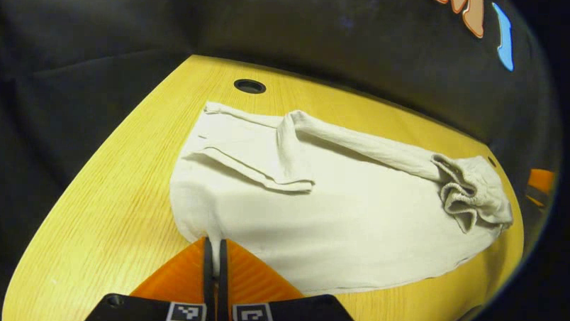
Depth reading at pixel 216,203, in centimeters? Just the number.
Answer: 18
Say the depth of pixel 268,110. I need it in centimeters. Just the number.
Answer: 32
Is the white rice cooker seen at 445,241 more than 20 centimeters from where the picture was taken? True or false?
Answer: Not found.
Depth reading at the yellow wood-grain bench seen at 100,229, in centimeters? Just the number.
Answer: 12
